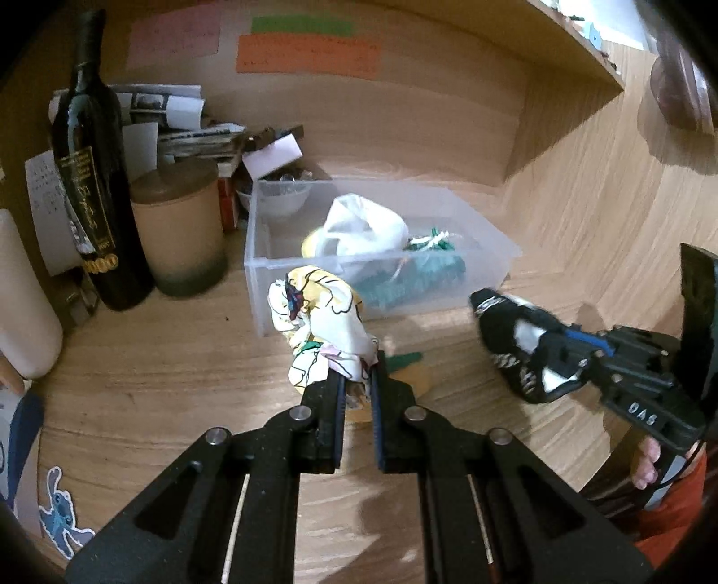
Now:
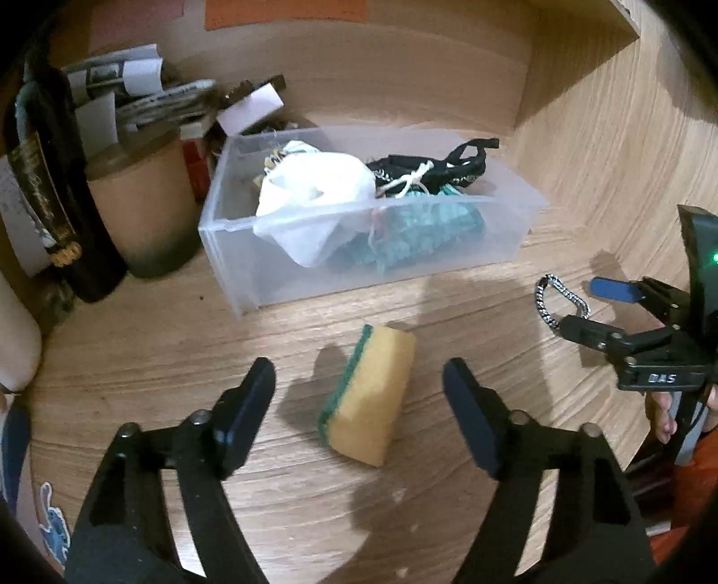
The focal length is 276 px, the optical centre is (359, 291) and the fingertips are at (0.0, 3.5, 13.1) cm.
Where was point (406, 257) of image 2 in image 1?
[402, 296]
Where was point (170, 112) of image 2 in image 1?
[204, 150]
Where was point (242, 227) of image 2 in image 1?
[280, 266]
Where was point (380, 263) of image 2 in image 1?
[381, 301]
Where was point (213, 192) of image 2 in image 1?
[251, 232]
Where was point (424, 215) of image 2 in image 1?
[427, 264]
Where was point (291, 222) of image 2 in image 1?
[330, 265]
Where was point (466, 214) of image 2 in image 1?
[452, 263]
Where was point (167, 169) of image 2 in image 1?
[208, 205]
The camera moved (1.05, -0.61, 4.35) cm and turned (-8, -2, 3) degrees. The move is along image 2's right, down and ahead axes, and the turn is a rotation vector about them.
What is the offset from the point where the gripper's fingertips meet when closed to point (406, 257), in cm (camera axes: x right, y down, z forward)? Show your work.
Match in image 1: (402, 296)
Lens distortion: small
Without the rotation = (402, 296) rotated by (8, 2, -3) degrees = (412, 255)
Disparity in x = 412 - 406 = 6 px, too small to triangulate
Estimated depth ≈ 18.6 cm
Right of the camera = (x - centre x) × depth / focal length = (406 - 359) × 18.6 / 276 = 3.2 cm
Down from the camera = (y - centre y) × depth / focal length = (257 - 291) × 18.6 / 276 = -2.3 cm
Offset = (right, down, depth) - fingertips = (3.2, -2.3, 18.6) - (0.0, 3.5, 13.1) = (3.2, -5.8, 5.5) cm
If I closed now, would that point be between the fingertips? no
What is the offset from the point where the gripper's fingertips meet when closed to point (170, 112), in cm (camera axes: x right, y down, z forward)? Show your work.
Match in image 1: (204, 150)
Lens distortion: too large to triangulate
Estimated depth ≈ 16.6 cm
Right of the camera ≈ -17.2 cm
Down from the camera ≈ -16.2 cm
Offset = (right, down, depth) - fingertips = (-17.2, -16.2, 16.6) - (0.0, 3.5, 13.1) = (-17.2, -19.7, 3.5) cm
If I closed now, would that point be between the fingertips? no
